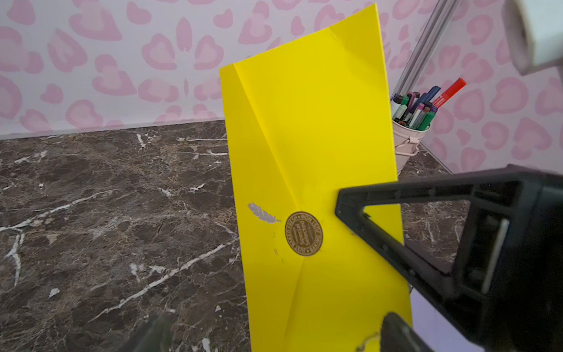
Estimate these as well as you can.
What's the range from the camera to the surface at (342, 212)?
[A] 141 millimetres
[B] 204 millimetres
[A] 141 millimetres

How far off is the surface at (66, 318) from whoever took this picture?
[A] 174 millimetres
[B] 301 millimetres
[B] 301 millimetres

Which one is more distant from the lens: the surface at (392, 286) or the surface at (294, 184)?
[A] the surface at (392, 286)
[B] the surface at (294, 184)
[B] the surface at (294, 184)

camera to the surface at (296, 120) distance pls
[A] 151 millimetres
[B] 322 millimetres
[A] 151 millimetres

From this vantage point, how far off is the surface at (242, 301)?
[A] 355 millimetres
[B] 222 millimetres
[C] 140 millimetres
[D] 88 millimetres
[A] 355 millimetres

Estimate how far from the lens the surface at (40, 170) is.
[A] 855 millimetres
[B] 418 millimetres
[B] 418 millimetres

Say how far the surface at (296, 120) is from the surface at (342, 212).
[A] 24 millimetres
[B] 115 millimetres
[C] 52 millimetres
[C] 52 millimetres

